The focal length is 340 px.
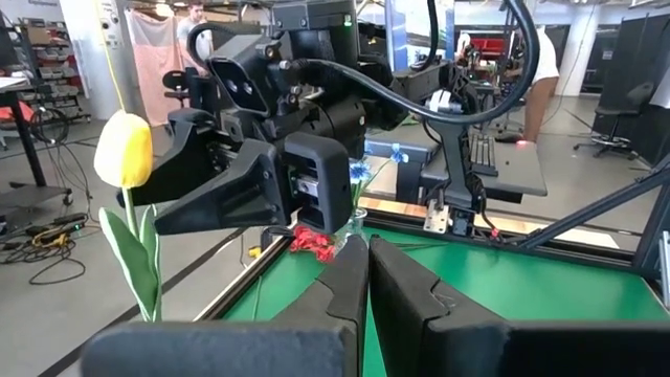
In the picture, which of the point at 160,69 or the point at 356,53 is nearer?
the point at 356,53

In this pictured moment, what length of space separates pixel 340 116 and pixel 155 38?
5890mm

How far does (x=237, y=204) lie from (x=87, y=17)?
6409 mm

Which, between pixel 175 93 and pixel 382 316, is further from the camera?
pixel 175 93

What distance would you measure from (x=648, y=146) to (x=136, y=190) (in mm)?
5237

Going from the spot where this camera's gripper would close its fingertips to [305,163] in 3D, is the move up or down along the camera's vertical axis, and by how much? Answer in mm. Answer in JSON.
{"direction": "up", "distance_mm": 35}

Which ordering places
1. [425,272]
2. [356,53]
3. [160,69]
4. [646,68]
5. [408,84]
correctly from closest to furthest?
[425,272] → [356,53] → [408,84] → [646,68] → [160,69]

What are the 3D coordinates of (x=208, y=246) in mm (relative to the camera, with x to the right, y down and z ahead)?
(-905, 384, 2373)

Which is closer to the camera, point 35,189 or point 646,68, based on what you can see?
point 35,189

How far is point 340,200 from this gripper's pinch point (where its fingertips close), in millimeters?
95

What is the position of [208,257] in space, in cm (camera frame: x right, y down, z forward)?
(-86.3, 43.6, 226.2)

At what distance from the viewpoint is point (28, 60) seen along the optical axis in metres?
2.622

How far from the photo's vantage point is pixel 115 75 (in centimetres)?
515.0

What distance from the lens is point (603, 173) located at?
3817 mm

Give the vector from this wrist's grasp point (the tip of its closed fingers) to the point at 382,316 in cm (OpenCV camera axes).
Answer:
(0.1, 1.2, -2.5)

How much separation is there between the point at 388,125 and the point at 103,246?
268.9 centimetres

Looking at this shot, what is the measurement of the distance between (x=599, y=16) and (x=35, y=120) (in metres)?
7.047

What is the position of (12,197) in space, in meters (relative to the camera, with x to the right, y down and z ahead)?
(-2.733, 0.047, 2.815)

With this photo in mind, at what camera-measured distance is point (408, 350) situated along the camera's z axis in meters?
0.065

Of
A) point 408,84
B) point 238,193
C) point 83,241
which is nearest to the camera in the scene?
point 238,193

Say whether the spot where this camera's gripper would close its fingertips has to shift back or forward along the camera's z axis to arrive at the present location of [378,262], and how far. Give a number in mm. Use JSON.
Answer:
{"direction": "back", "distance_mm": 23}

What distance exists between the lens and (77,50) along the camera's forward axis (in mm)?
5017

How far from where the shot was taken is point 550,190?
132.70 inches

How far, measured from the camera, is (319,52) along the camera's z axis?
0.263 m

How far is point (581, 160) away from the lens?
13.803ft

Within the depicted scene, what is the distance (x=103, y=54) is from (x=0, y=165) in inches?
95.09

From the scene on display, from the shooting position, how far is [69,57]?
511.3cm
